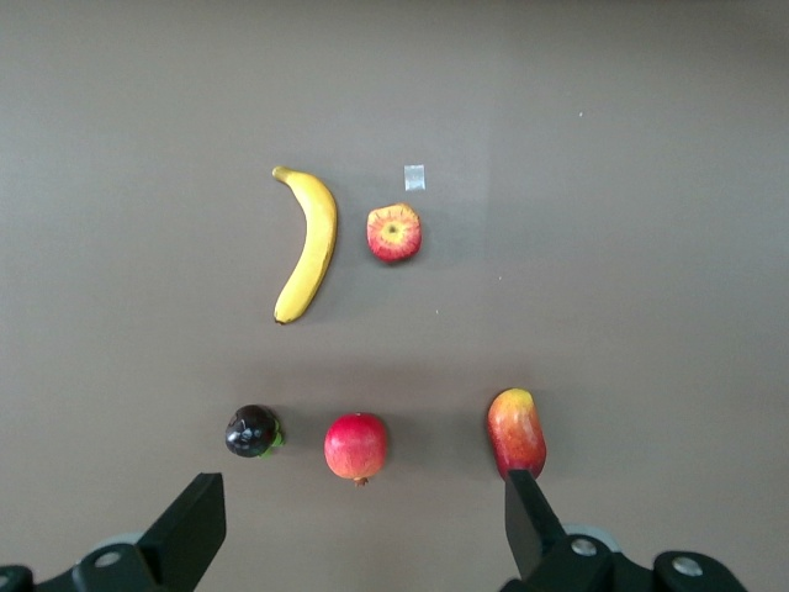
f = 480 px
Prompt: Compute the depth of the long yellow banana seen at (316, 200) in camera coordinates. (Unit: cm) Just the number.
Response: 56

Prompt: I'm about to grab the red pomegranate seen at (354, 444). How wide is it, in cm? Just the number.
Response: 7

